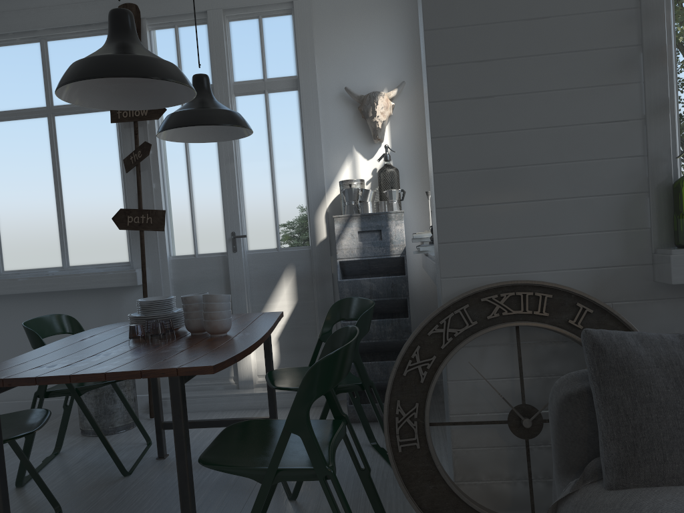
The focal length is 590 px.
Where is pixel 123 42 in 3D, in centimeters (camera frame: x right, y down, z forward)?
(-103, -106, 278)

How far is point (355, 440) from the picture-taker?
8.63ft

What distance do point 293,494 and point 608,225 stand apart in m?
2.03

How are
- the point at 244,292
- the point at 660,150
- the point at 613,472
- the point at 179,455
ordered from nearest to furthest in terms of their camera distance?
the point at 613,472 → the point at 179,455 → the point at 660,150 → the point at 244,292

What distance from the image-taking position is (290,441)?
7.84ft

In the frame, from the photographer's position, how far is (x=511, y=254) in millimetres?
2488

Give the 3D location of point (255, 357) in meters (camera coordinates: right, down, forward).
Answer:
(-0.74, 0.77, 5.08)

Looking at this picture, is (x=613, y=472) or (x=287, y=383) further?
(x=287, y=383)

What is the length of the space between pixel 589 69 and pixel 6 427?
310 centimetres

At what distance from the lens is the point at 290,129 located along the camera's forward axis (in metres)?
4.96

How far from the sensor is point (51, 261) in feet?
17.1

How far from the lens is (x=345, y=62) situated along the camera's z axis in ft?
15.8

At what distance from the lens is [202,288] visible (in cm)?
509

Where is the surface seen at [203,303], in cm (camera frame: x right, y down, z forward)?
(-69, 18, 295)

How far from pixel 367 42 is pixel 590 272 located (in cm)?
308

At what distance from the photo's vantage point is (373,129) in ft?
15.4

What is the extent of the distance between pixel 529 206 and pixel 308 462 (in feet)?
4.45

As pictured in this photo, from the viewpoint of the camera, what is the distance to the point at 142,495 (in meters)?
3.34

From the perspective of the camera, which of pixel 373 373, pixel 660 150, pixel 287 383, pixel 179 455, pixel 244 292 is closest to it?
pixel 179 455

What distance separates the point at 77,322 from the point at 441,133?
298 centimetres

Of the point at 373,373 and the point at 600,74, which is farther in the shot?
the point at 373,373

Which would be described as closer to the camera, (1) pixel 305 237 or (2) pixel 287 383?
(2) pixel 287 383

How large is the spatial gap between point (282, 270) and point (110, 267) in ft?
4.96
